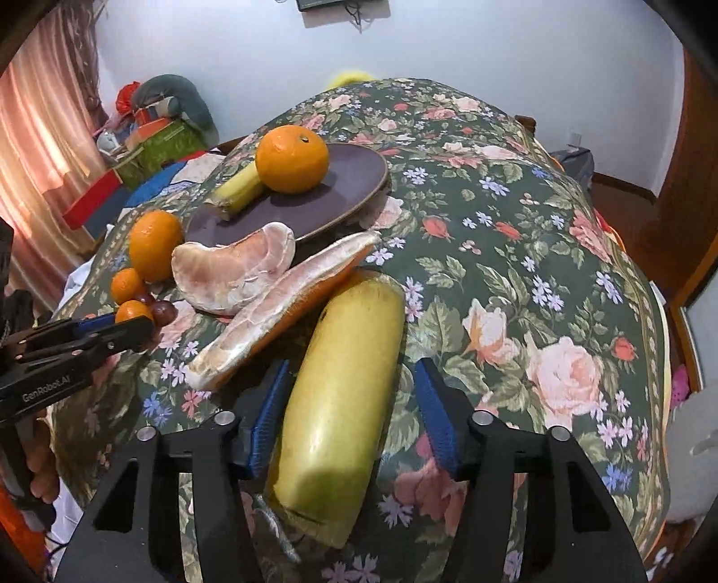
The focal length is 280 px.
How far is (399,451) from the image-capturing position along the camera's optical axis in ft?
0.320

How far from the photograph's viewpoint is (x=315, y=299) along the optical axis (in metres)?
0.122

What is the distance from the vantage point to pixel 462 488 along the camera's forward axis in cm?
8.5

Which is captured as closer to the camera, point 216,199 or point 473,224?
point 473,224

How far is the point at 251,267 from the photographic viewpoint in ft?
0.490

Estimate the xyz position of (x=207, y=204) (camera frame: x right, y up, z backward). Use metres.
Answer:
(-0.133, 0.086, -0.224)

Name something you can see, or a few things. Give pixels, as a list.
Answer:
- curtain (41, 148)

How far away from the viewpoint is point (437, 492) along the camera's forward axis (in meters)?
0.086

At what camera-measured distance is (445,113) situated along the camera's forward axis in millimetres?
418

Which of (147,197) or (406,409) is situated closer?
(406,409)

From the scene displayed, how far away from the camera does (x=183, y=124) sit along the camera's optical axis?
3.927 feet

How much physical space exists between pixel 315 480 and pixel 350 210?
15.5cm

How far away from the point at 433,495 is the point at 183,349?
0.527 ft

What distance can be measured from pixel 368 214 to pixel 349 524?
192 millimetres

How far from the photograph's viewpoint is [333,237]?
18.9 centimetres

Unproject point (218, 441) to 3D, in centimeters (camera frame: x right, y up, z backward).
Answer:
(-3.7, -4.0, -6.4)

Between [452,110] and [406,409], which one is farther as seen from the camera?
[452,110]

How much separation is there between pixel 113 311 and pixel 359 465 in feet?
0.839
